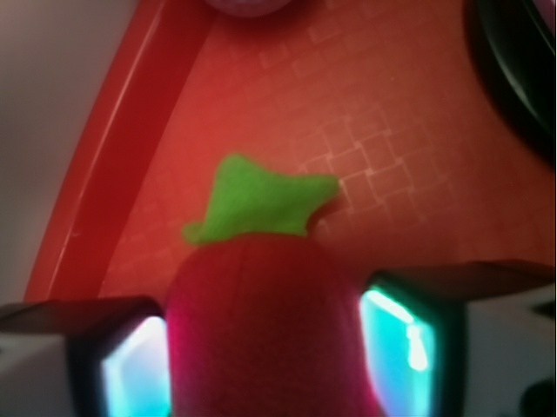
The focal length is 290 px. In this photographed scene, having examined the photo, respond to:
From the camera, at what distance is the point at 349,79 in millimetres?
83

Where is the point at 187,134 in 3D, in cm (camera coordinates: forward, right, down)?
(9.7, -2.6, -2.7)

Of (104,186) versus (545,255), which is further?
(104,186)

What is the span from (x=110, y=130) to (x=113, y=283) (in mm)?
55

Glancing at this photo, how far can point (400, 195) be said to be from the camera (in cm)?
7.8

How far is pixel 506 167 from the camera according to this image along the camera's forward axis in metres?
0.071

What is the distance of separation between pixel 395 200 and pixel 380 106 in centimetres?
2.7

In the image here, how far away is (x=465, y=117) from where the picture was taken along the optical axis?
0.074 meters

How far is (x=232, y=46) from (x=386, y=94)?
0.170ft

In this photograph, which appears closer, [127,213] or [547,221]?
[547,221]

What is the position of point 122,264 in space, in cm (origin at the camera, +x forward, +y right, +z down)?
(10.2, -5.1, 1.9)

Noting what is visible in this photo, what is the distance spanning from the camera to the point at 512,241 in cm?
7.0

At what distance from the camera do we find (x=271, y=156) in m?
0.088

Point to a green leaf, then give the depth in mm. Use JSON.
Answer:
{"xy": [261, 201], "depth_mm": 79}

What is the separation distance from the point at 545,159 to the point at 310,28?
0.249 ft

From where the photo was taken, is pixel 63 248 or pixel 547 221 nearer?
pixel 547 221

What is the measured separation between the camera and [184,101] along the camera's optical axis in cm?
9.7

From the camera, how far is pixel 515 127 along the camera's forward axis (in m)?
0.069
